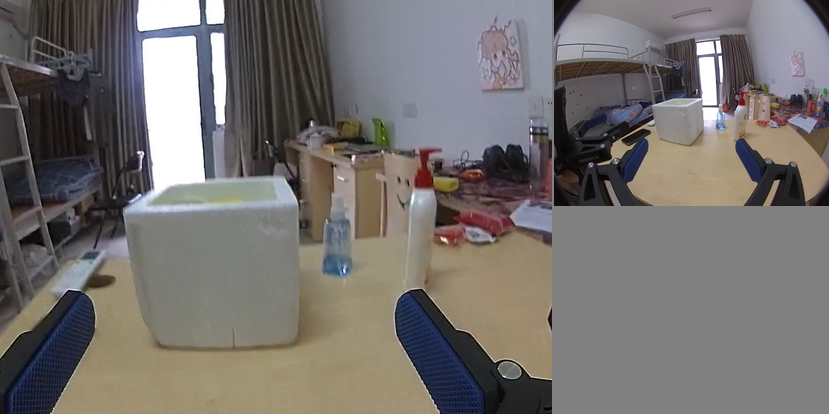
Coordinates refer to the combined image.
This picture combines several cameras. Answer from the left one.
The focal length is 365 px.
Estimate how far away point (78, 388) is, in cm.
29.7
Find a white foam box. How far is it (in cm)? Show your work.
Position in the image: (215, 268)
Edges: (131, 267), (299, 261)
Apparent size = √((299 - 131)² + (267 - 261)²) = 168 px
Physical size ≈ 17.0 cm
Depth = focal length · physical size / apparent size = 365 · 17.0 / 168 = 36.9 cm
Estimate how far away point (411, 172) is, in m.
1.116
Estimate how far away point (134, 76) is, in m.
3.604
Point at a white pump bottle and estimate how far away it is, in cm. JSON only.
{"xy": [420, 226], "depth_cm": 42.5}
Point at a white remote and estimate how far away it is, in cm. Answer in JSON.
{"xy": [79, 271], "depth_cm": 54.9}
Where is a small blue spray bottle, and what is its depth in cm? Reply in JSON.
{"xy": [336, 241], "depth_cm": 53.5}
